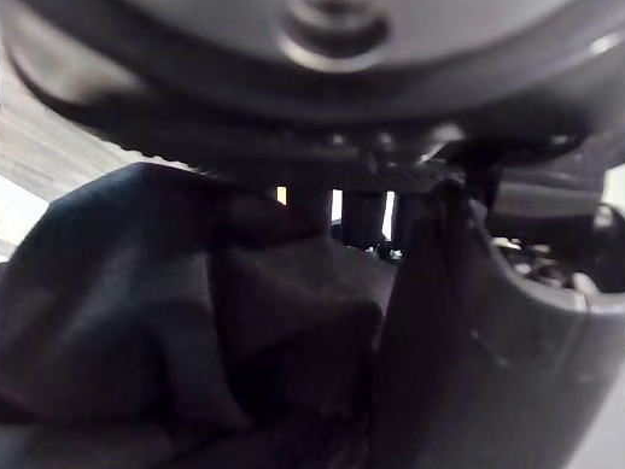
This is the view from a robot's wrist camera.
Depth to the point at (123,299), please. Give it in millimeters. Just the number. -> 72
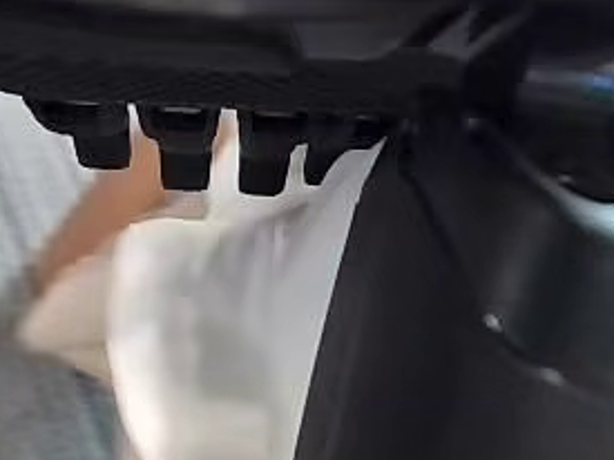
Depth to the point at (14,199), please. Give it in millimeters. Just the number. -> 603
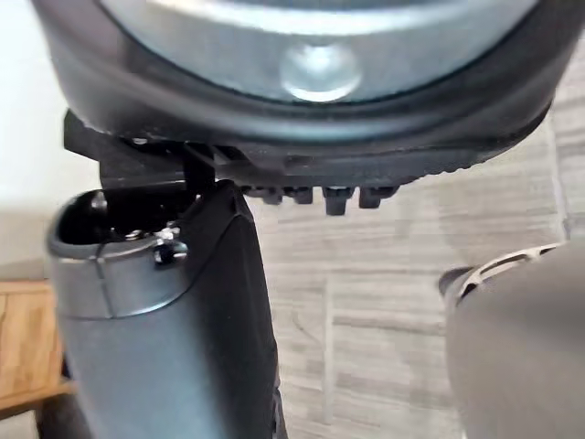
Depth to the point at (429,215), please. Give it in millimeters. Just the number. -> 571
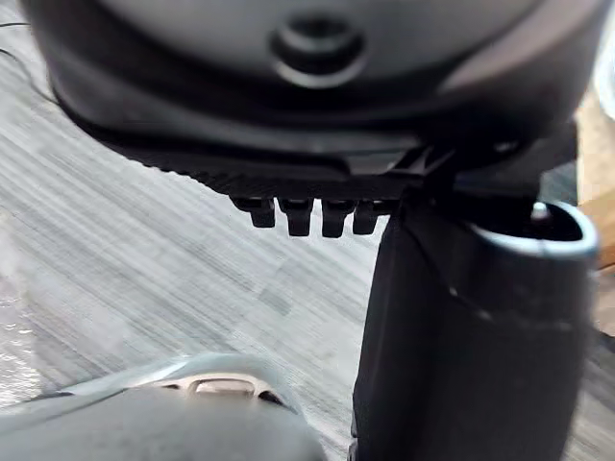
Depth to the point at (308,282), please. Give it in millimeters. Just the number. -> 687
